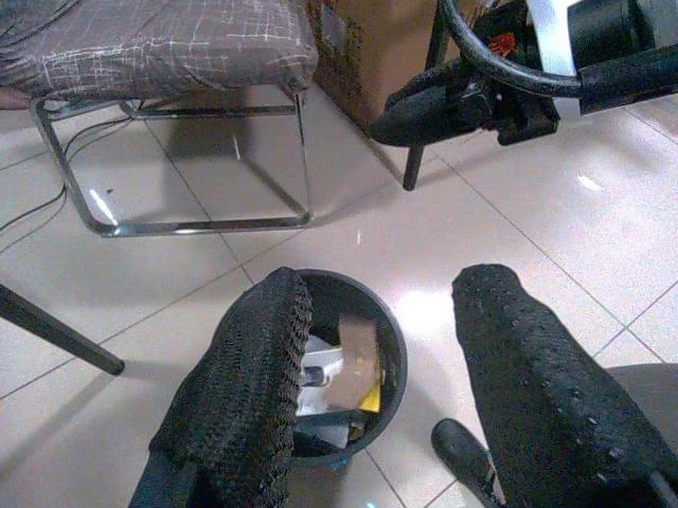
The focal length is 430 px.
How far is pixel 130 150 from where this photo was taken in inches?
38.93

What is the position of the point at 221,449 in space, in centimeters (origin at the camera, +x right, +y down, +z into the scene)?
(-1.6, 2.6, 5.7)

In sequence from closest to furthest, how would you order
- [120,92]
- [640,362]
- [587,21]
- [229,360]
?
[229,360]
[587,21]
[120,92]
[640,362]

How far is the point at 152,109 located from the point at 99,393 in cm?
67.2

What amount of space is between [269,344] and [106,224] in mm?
947

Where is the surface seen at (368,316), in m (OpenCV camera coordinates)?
(0.034, 0.088, 0.614)

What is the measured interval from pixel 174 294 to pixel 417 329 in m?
0.468

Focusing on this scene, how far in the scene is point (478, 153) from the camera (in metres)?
1.021

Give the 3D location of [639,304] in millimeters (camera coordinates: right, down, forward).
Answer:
(583, 98, 854)

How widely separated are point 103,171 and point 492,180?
34.39 inches

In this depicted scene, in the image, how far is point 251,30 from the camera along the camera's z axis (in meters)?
0.581

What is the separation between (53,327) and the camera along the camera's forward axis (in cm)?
57.1

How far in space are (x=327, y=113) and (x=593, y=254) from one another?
681 millimetres

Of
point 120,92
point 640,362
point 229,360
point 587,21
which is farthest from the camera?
point 640,362

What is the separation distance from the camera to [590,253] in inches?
35.65

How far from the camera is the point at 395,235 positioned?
91.0 cm

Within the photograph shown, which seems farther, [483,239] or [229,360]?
[483,239]

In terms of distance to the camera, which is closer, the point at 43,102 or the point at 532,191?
the point at 43,102

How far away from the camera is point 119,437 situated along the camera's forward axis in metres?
0.700

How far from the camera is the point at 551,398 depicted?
6.1cm

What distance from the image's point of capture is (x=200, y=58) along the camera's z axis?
0.567 metres

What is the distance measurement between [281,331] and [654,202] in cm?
115.2
